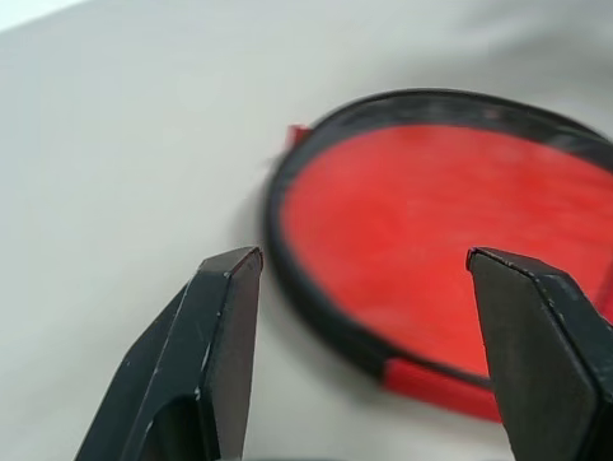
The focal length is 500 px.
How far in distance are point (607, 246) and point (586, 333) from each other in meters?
0.17

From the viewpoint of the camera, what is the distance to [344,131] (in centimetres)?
26.6

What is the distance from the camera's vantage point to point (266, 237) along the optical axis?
0.714ft

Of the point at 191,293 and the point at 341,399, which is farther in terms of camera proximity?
the point at 341,399

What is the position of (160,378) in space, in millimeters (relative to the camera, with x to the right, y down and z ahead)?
(-18, 19, 64)

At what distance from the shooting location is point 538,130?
0.26 m

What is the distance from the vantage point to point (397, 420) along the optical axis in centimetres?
16.5

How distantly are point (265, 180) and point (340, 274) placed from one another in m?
0.09

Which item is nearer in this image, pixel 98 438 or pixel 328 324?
pixel 98 438

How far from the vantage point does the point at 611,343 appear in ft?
0.21

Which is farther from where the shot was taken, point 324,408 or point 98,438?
point 324,408

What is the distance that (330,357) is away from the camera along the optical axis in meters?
0.18

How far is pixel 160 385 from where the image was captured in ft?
0.21

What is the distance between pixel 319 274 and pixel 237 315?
12.0 cm

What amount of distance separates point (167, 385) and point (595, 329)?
58 mm

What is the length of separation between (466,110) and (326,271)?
14.2cm

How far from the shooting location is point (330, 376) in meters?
0.18

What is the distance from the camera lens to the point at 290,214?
8.75 inches

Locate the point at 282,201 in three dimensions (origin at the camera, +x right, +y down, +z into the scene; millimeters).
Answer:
(-10, -13, 227)

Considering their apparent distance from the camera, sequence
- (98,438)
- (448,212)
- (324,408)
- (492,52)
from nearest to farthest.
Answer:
1. (98,438)
2. (324,408)
3. (448,212)
4. (492,52)

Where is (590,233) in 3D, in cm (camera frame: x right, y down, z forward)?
(12.5, 0.1, 21.4)

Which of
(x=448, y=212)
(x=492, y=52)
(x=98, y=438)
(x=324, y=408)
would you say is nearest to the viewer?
(x=98, y=438)

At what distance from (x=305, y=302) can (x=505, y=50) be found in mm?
272
